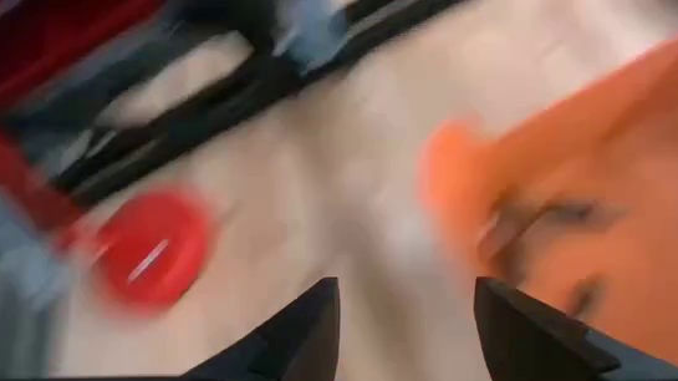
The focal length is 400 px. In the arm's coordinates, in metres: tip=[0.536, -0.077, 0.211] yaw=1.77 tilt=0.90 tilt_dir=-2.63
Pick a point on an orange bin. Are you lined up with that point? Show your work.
Orange bin: at (647, 145)
Going straight down, the gripper lands at: (496, 380)
Error right in the image ≈ 0.135 m
Error up in the image ≈ 0.164 m
Image right, in the arm's axes = (cos(yaw), sin(yaw)) = (cos(1.77), sin(1.77)) = (-0.198, 0.980)
Image up, in the arm's axes = (-sin(yaw), cos(yaw)) = (-0.980, -0.198)
Move = error right · image right + error up · image up = 0.135 · (-0.198, 0.980) + 0.164 · (-0.980, -0.198) = (-0.187, 0.100) m
Target = tip + move = (0.536, -0.077) + (-0.187, 0.100) = (0.349, 0.023) m
Distance to move = √((-0.187)² + 0.100²) = 0.212 m
Lined up (within 0.02 m)? 0.212 ≥ 0.02, so no
